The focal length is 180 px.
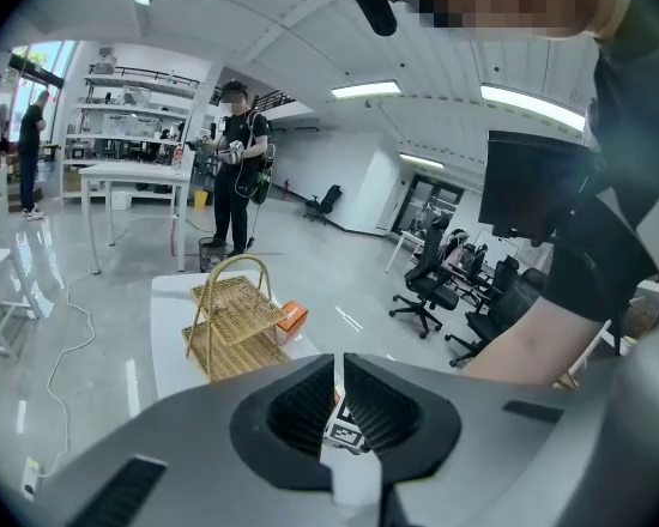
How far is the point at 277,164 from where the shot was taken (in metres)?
6.032

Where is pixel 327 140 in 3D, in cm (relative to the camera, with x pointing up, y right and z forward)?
(352.7, -7.8, 462.4)

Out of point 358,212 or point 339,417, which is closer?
point 339,417

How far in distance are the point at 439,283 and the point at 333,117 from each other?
455.1 cm

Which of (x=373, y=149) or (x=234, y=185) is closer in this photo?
(x=234, y=185)

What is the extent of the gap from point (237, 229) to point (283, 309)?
134.0 centimetres

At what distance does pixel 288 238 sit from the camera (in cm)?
280.7

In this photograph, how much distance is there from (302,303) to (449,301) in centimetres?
133.7

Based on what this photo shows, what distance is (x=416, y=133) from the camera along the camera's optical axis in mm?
3132

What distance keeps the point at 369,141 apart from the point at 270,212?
2.949m

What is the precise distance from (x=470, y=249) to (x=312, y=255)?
10.938 feet

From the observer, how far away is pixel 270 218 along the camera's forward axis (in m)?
3.449

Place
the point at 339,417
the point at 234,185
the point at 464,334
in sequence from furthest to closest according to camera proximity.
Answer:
the point at 464,334 > the point at 234,185 > the point at 339,417

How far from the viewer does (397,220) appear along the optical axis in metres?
5.191

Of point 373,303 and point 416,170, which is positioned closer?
point 373,303

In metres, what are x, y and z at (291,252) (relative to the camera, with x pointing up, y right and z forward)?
(0.152, -0.505, 2.402)

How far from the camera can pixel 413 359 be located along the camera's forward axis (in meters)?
1.299

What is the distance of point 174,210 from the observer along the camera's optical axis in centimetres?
226.4

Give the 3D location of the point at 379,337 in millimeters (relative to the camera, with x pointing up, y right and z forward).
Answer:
(-632, 420, 1452)

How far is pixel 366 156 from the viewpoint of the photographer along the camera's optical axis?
4.018 m

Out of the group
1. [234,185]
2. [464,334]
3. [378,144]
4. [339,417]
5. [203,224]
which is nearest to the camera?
[339,417]

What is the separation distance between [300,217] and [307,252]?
213.5cm

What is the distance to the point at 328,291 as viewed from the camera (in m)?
1.850
